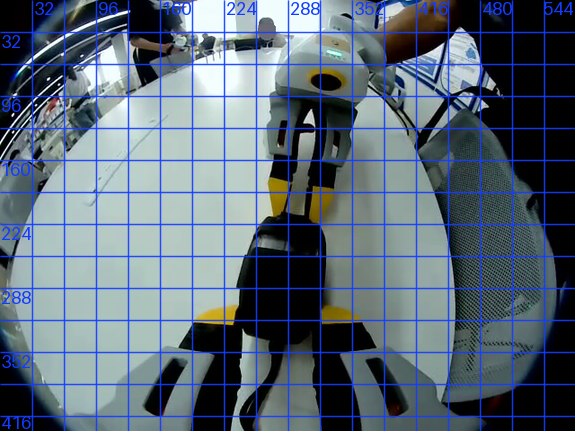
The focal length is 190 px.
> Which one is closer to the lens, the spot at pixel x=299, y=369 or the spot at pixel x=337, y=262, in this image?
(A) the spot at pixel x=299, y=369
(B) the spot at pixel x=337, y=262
(A)
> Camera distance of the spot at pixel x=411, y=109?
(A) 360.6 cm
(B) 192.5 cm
(B)
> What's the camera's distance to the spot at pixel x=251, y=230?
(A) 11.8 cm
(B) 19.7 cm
(B)
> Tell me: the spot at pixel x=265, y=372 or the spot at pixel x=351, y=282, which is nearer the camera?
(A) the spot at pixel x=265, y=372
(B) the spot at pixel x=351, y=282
(A)
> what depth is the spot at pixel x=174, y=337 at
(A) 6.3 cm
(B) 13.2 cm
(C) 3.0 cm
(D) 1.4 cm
(B)
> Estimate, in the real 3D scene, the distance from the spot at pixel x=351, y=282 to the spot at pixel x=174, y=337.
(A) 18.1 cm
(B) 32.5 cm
(A)
